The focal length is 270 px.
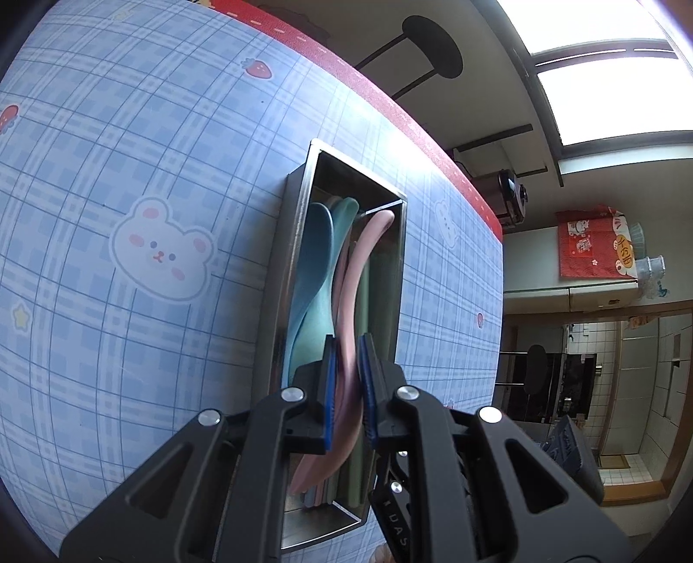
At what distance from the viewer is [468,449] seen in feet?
0.207

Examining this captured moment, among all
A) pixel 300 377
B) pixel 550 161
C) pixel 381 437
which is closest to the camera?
pixel 381 437

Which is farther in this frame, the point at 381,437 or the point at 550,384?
the point at 550,384

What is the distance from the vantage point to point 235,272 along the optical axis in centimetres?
15.9

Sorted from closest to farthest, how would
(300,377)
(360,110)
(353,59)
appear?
(300,377) → (360,110) → (353,59)

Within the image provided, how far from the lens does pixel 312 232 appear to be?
165mm

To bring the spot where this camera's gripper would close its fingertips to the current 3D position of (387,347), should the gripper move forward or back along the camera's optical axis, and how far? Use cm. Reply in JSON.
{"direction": "forward", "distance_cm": 5.8}

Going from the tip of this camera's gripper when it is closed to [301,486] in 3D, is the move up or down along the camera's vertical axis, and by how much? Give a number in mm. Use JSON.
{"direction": "down", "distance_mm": 58}

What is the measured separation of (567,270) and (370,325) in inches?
66.54

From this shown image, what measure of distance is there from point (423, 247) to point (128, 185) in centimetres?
28.9

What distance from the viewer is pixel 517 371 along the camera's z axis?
2750 millimetres

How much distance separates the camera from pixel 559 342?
252.0cm

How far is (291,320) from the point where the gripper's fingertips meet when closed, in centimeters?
4.7

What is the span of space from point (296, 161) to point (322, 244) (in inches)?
3.14

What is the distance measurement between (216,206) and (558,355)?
374.9 cm

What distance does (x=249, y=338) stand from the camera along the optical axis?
0.162m

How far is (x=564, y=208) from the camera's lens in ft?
4.422

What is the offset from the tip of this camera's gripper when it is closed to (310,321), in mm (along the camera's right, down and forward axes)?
(-23, -8, 38)

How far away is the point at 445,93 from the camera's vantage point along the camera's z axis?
0.880 meters

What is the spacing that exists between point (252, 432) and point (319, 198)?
0.169m

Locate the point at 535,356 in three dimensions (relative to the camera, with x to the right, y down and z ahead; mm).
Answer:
(931, 383, 1032)

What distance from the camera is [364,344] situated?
11.2 centimetres

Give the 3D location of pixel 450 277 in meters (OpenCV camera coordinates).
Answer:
(0.139, -0.002, 0.338)

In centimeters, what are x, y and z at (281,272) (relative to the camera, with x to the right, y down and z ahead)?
(-3.8, -0.4, 15.2)

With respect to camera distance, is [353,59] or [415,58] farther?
[353,59]

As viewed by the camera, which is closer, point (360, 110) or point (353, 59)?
point (360, 110)

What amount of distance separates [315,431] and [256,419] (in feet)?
0.056
